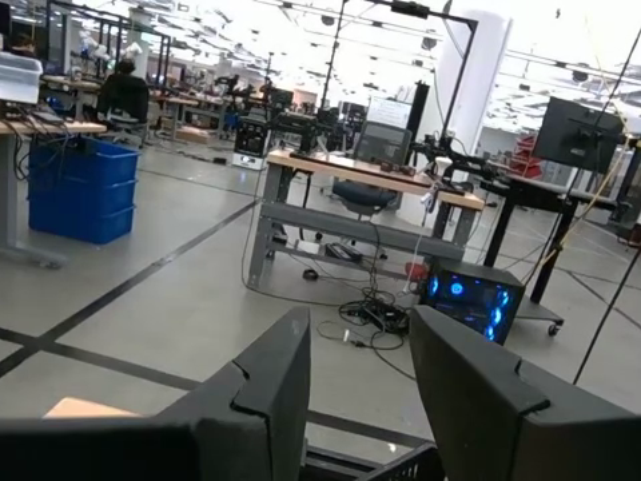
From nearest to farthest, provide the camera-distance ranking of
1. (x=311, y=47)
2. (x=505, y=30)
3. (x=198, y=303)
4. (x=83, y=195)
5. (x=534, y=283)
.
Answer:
(x=198, y=303) → (x=83, y=195) → (x=505, y=30) → (x=534, y=283) → (x=311, y=47)

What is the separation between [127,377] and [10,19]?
4269 millimetres

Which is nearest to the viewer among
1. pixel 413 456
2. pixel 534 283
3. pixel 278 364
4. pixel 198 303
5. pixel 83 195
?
pixel 278 364

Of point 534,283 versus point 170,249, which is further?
point 534,283

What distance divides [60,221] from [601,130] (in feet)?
10.544

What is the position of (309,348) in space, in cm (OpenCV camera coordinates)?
(-0.2, 2.3, 9.1)

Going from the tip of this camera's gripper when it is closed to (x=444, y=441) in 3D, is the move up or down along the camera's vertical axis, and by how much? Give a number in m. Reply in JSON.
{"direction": "down", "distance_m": 0.019}

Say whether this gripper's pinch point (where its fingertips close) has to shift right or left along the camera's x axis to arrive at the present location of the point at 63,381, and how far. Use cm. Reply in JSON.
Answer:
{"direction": "left", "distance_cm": 94.5}

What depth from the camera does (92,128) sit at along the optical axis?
2.363m

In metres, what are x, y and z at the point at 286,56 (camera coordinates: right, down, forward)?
(-0.356, -1.918, 4.525)

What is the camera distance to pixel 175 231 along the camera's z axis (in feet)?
10.851

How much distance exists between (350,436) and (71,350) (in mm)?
1161

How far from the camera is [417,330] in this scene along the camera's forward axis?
3.86 inches

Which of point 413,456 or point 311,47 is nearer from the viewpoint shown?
point 413,456

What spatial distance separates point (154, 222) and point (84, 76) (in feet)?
8.042

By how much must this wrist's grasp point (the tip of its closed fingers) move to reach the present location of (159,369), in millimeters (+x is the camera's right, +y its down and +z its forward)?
(-661, 502, 1627)

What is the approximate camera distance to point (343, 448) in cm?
153.1

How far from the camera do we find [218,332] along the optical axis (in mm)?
2099

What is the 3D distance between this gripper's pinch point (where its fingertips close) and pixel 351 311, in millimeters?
2538

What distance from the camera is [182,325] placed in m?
2.097

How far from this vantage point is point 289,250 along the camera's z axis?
284.7 centimetres

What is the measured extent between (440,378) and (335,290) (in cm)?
282.2

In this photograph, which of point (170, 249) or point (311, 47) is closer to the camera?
point (170, 249)

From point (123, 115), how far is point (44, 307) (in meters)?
3.580

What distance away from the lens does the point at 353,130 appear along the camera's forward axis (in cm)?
271.5

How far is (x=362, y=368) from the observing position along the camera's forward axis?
2059 mm

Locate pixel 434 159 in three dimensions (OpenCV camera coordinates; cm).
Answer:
(63.8, -45.1, 242.3)
